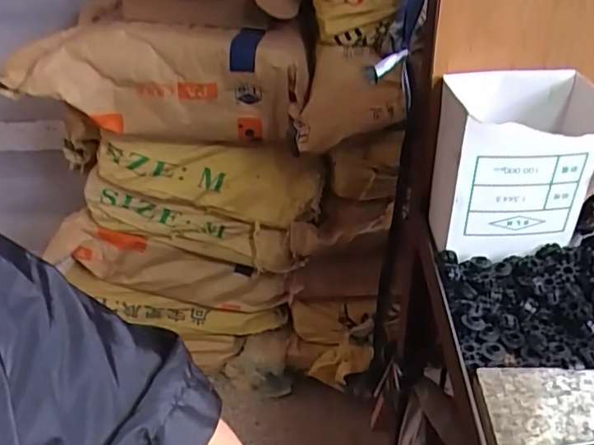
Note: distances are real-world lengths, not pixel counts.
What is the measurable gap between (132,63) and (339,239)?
1.613 feet

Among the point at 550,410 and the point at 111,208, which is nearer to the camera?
the point at 550,410

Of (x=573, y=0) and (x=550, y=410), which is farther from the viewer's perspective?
(x=573, y=0)

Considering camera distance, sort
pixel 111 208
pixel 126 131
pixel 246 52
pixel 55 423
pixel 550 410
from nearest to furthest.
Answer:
pixel 55 423 → pixel 550 410 → pixel 246 52 → pixel 126 131 → pixel 111 208

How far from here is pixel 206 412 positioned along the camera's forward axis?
0.911 ft

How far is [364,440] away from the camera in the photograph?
3.947 ft

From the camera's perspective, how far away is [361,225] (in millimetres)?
1078

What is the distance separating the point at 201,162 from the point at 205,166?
0.012 m

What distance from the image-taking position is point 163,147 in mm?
1057

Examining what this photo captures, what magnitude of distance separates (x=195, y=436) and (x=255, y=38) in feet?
2.792

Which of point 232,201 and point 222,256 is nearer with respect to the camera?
point 232,201

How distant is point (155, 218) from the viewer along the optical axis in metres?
1.168

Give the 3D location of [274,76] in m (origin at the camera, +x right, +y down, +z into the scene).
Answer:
(-0.037, -0.245, 0.905)

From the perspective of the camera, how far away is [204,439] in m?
0.266

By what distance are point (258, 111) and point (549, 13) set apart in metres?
0.581

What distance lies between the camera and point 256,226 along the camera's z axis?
1.113 m

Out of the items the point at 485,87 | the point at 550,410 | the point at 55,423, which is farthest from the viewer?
the point at 485,87

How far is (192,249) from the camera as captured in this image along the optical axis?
3.942 feet

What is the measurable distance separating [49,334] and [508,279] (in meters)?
0.385

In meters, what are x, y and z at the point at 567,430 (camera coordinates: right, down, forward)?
(0.171, 0.132, 0.342)

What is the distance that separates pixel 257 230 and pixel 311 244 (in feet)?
0.463

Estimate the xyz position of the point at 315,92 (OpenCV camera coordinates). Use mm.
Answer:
(31, -224, 928)

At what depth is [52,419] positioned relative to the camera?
234 millimetres
